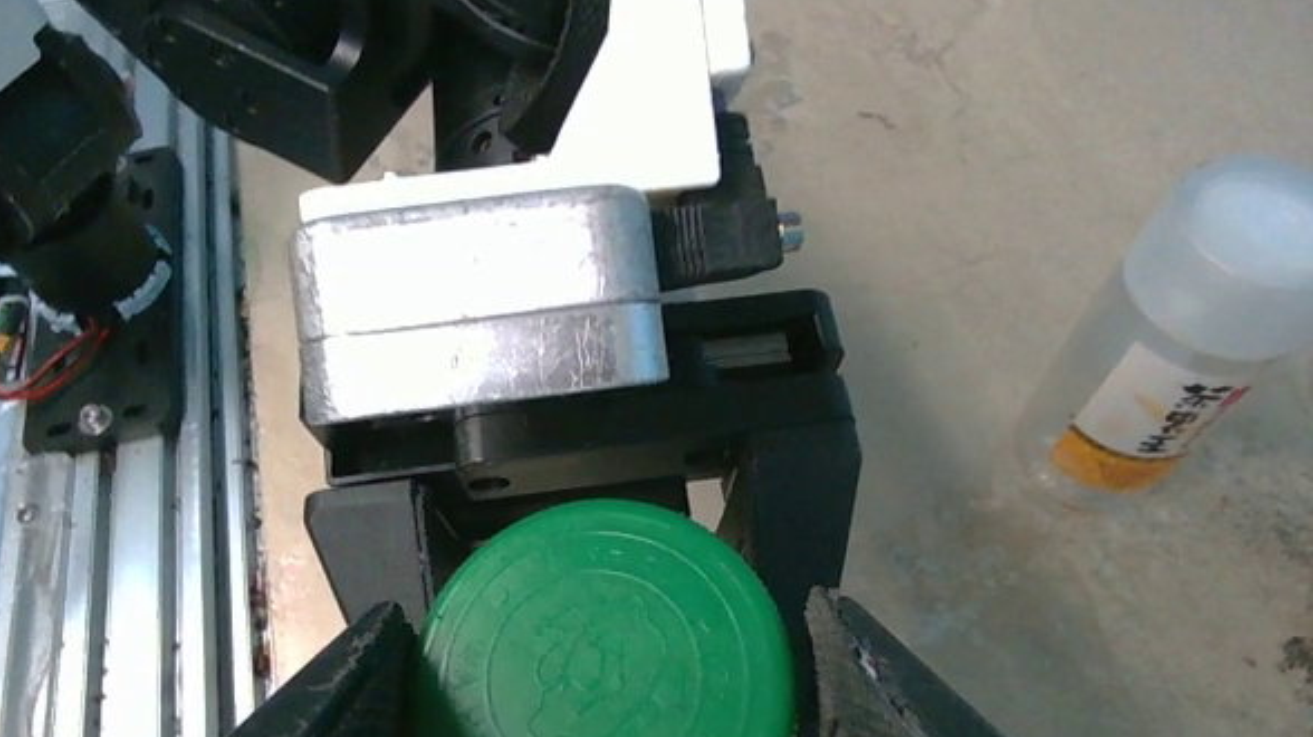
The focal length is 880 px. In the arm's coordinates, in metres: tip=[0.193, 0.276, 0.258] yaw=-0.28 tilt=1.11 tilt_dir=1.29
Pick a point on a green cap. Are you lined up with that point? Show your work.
Green cap: pixel (604, 697)
Spot straight below the gripper: (612, 643)
Error right in the image ~ -0.001 m
Error up in the image ~ -0.008 m
Image right, in the arm's axes = (cos(yaw), sin(yaw)) = (cos(-0.28), sin(-0.28)) = (0.961, -0.276)
Image up, in the arm's axes = (-sin(yaw), cos(yaw)) = (0.276, 0.961)
Move = error right * image right + error up * image up = -0.001 * (0.961, -0.276) + (-0.008) * (0.276, 0.961) = (-0.003, -0.007) m
Goal = tip + move = (0.193, 0.276) + (-0.003, -0.007) = (0.190, 0.269) m
Distance to move = sqrt((-0.003)**2 + (-0.007)**2) = 0.008 m
Lined up (within 0.02 m)? 0.008 < 0.02, so yes
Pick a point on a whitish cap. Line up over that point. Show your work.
Whitish cap: pixel (1251, 228)
Spot straight below the gripper: (612, 643)
Error right in the image ~ 0.191 m
Error up in the image ~ 0.151 m
Image right, in the arm's axes = (cos(yaw), sin(yaw)) = (cos(-0.28), sin(-0.28)) = (0.961, -0.276)
Image up, in the arm's axes = (-sin(yaw), cos(yaw)) = (0.276, 0.961)
Move = error right * image right + error up * image up = 0.191 * (0.961, -0.276) + 0.151 * (0.276, 0.961) = (0.225, 0.092) m
Goal = tip + move = (0.193, 0.276) + (0.225, 0.092) = (0.418, 0.368) m
Distance to move = sqrt(0.225**2 + 0.092**2) = 0.243 m
Lined up to begin with (within 0.02 m)? 0.243 >= 0.02, so no
